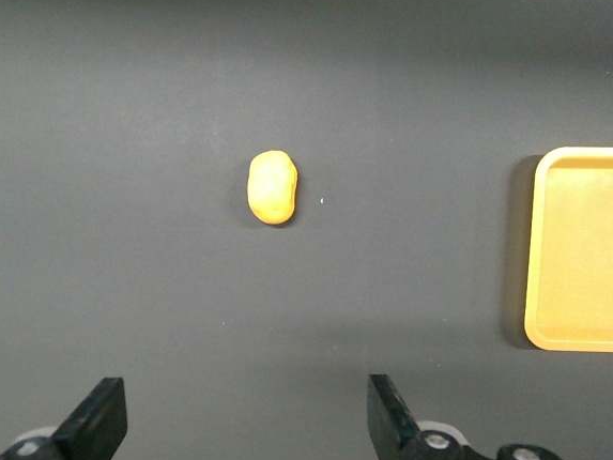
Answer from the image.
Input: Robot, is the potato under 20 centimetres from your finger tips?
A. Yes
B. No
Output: B. No
